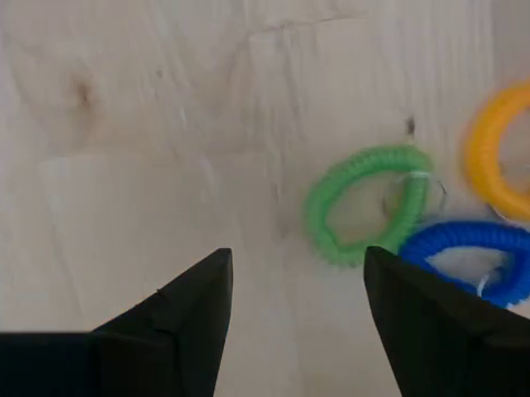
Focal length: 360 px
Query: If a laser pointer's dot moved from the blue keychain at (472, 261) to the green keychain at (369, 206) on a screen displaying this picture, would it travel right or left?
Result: Left
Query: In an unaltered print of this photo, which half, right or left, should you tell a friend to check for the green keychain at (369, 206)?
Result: Right
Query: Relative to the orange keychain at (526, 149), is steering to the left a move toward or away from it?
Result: Away from
